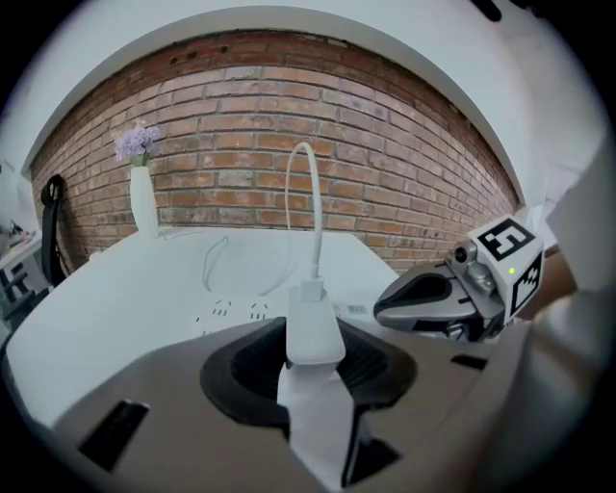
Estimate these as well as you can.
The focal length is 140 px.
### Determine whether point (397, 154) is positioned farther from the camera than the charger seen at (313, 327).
yes

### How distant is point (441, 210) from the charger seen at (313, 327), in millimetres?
approx. 868 mm

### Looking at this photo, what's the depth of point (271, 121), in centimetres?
approx. 34.8 cm

